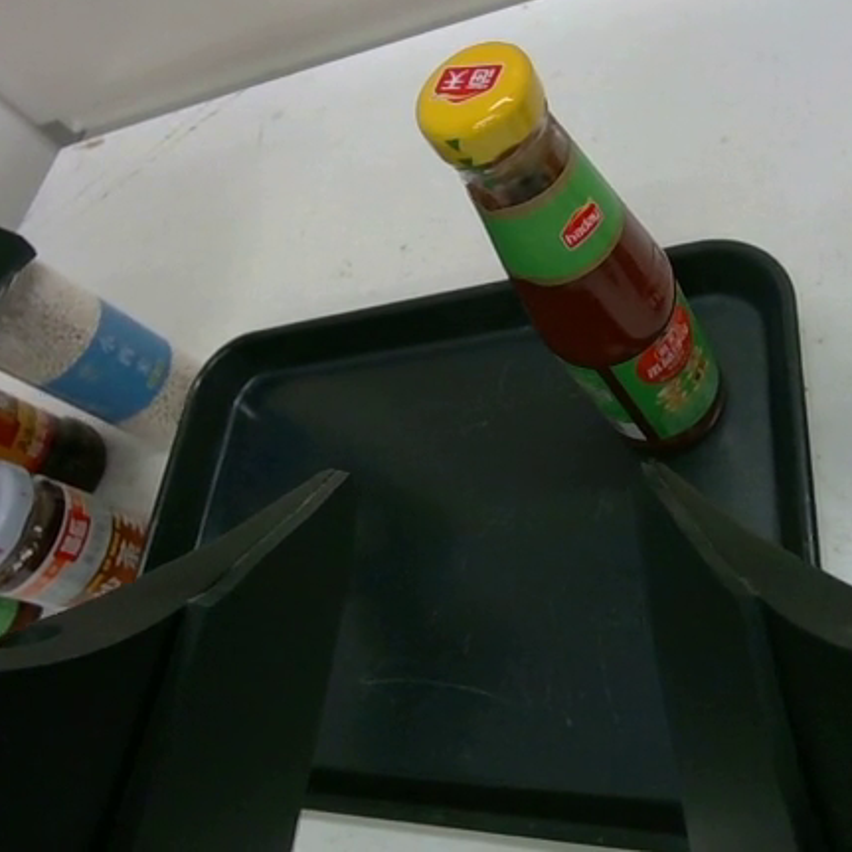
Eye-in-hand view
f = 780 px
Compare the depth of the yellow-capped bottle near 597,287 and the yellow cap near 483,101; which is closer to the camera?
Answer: yellow cap
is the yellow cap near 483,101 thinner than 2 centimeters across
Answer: No.
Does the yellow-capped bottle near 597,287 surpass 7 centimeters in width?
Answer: No.
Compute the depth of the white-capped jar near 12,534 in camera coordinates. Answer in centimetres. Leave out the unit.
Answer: 36.6
